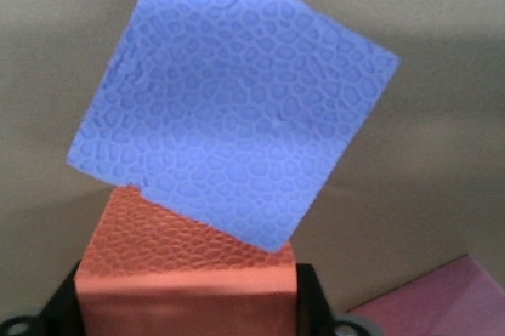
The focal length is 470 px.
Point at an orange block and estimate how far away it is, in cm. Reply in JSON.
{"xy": [183, 297], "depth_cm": 12.2}
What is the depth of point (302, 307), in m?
0.129
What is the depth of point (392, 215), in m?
0.187
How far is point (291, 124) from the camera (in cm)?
10.8
